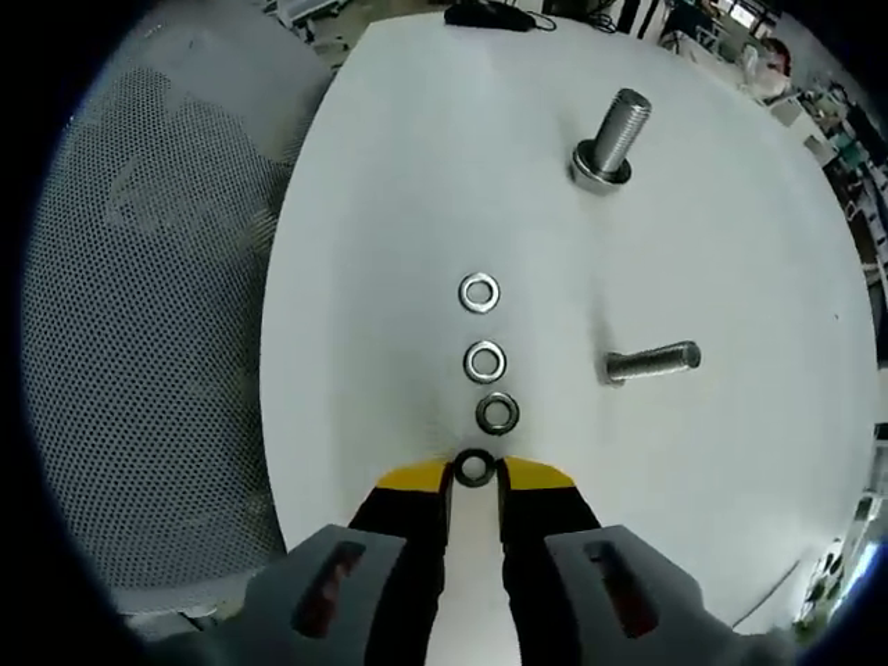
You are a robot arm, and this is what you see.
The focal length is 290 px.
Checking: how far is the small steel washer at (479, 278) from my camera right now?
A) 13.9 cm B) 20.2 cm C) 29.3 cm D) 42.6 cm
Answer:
A
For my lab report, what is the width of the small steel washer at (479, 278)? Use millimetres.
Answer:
18 mm
